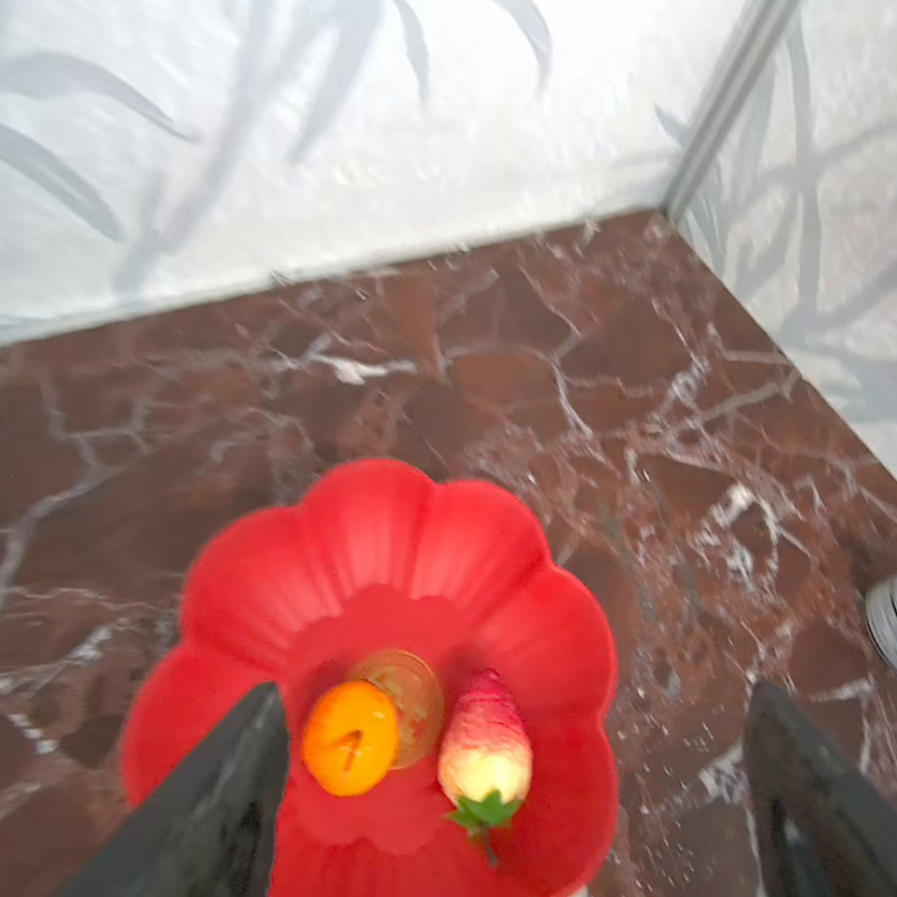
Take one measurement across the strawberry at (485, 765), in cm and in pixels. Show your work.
Real span ≈ 5.0 cm
Edges: (439, 749), (530, 781)
Span in pixels = √((530 - 439)² + (781 - 749)²) = 96 px
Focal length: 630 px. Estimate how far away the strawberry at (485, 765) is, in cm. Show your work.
Distance from the camera = focal length × real span / span in pixels = 630 × 5.0 / 96 = 32.8 cm
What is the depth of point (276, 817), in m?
0.090
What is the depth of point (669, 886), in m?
0.359
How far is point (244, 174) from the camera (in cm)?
49.2
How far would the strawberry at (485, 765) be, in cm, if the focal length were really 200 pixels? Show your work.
Distance from the camera = focal length × real span / span in pixels = 200 × 5.0 / 96 = 10.4 cm
